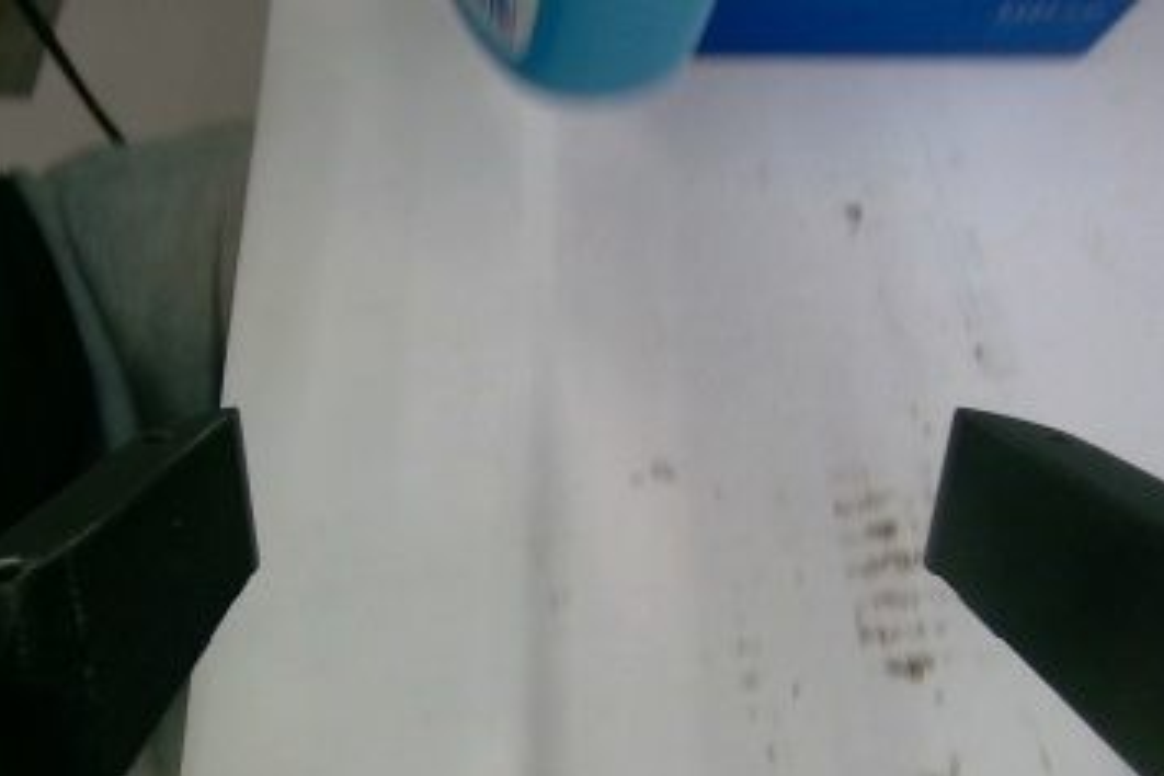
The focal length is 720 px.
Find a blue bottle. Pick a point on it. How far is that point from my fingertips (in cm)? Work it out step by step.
Where the fingertips would meet: at (577, 435), depth ≈ 11.2 cm
Blue bottle: at (586, 47), depth ≈ 13.7 cm
Forward = object depth - fingertip depth = 13.7 - 11.2 = 2.5 cm
Right of the fingertips ≈ 0.4 cm
Down from the fingertips ≈ -7.3 cm
Straight-line distance = √(forward² + right² + down²) = √(2.5² + 0.4² + (-7.3)²) = 7.7 cm
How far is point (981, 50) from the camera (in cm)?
32.9
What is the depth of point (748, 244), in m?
0.295
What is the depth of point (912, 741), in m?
0.228
